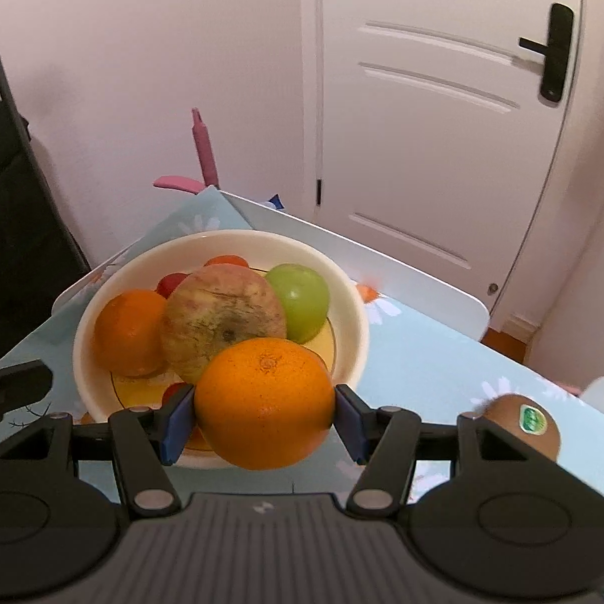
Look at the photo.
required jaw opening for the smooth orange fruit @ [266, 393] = 5 cm.
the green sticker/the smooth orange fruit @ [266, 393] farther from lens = The green sticker.
